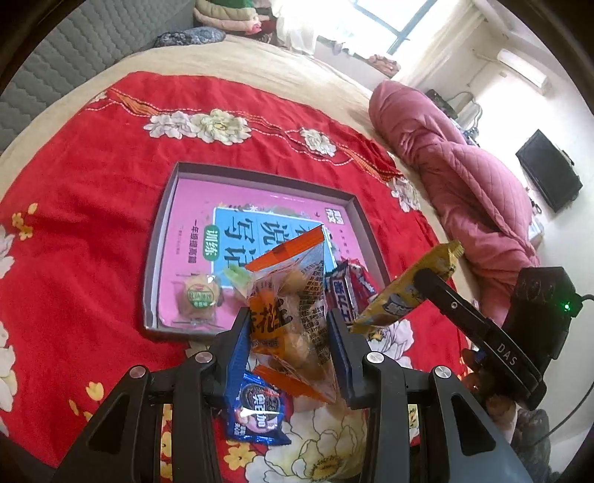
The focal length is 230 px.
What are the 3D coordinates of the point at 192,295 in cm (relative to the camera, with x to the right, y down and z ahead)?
(-9.3, 3.8, 19.5)

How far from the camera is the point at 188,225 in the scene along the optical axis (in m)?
0.258

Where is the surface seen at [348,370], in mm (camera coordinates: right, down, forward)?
(20, 41, 73)

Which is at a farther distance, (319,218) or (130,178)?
(319,218)

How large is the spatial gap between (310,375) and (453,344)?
1.361 feet

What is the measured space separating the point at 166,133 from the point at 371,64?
298.7cm

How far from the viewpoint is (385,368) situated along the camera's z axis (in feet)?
0.228

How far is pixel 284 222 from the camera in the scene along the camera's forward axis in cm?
32.4

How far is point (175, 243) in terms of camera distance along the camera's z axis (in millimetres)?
239

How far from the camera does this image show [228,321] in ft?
0.723

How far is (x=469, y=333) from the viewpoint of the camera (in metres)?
0.120

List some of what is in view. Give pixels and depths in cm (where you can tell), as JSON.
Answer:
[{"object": "green sweet", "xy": [238, 277]}, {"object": "red flowered cloth", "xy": [93, 178]}, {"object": "blue Oreo pack", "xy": [256, 412], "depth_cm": 16.9}, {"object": "round wrapped pastry", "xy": [199, 295], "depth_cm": 19.9}, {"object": "shallow box", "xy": [163, 230], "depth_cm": 23.8}, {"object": "pink quilt", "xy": [464, 167], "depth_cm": 53.0}]

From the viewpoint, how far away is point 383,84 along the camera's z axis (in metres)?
0.631

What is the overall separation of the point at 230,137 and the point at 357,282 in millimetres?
331

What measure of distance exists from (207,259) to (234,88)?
49.3 centimetres

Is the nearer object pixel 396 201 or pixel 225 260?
pixel 225 260

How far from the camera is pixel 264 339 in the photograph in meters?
0.099

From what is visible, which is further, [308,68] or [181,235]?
[308,68]
